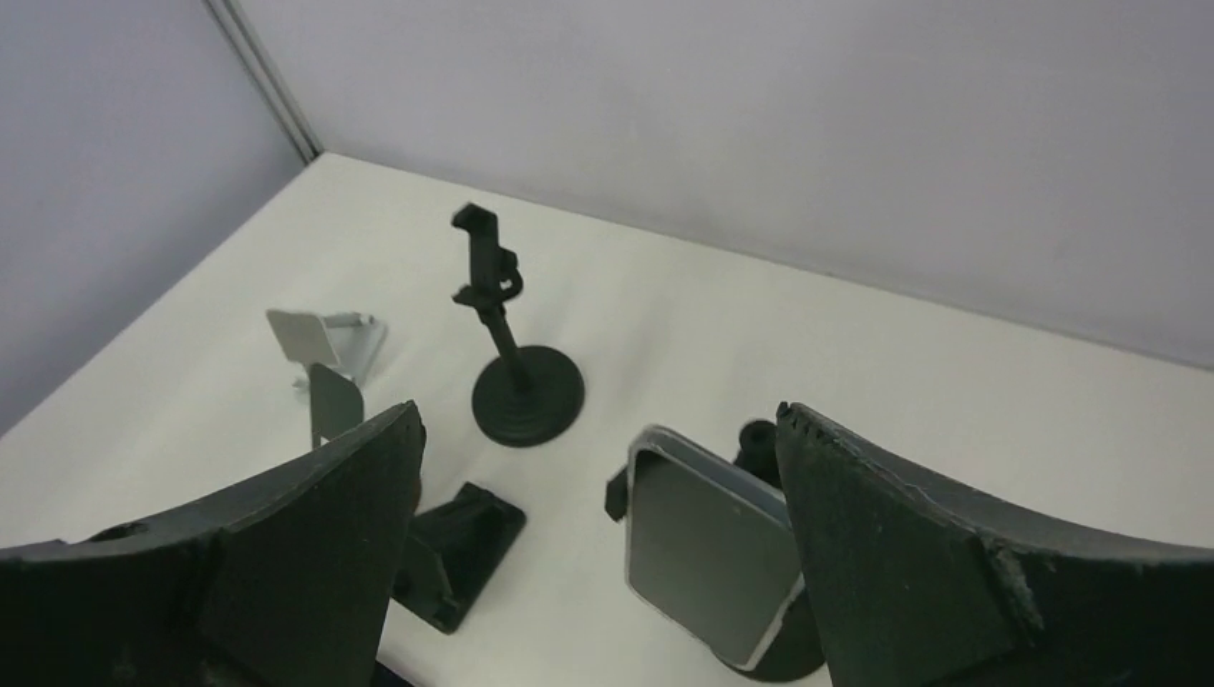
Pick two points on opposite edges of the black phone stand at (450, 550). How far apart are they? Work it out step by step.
True span ≈ 11.2 cm
Endpoints: (411, 612), (488, 491)
Span in pixels = sqrt((488 - 411)^2 + (612 - 491)^2) = 143 px
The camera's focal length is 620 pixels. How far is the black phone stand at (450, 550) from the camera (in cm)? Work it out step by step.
Depth = focal length * true span / span in pixels = 620 * 11.2 / 143 = 48.6 cm
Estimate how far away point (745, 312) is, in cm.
64.7
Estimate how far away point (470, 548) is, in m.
0.50
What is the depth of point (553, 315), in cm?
67.8
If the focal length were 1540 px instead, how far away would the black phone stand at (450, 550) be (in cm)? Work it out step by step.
Depth = focal length * true span / span in pixels = 1540 * 11.2 / 143 = 120.6 cm
